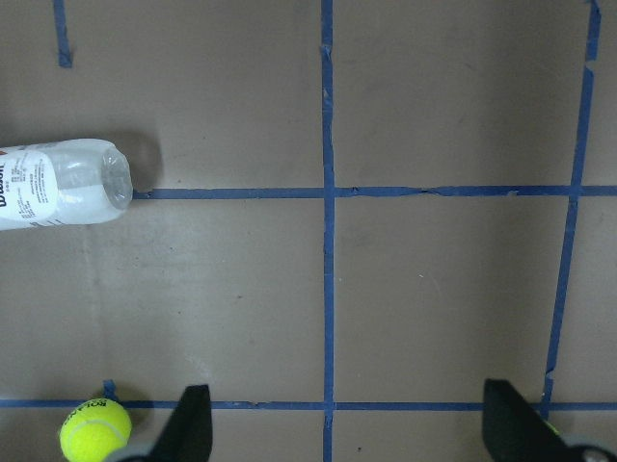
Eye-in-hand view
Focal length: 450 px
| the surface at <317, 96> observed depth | 16.3in |
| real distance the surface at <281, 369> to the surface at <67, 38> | 15.3in |
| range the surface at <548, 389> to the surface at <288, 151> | 14.9in |
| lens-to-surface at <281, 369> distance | 19.1in |
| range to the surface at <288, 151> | 16.8in |
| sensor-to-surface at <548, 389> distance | 19.0in |
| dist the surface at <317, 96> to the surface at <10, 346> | 16.8in |
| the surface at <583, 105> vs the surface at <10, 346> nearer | the surface at <583, 105> |
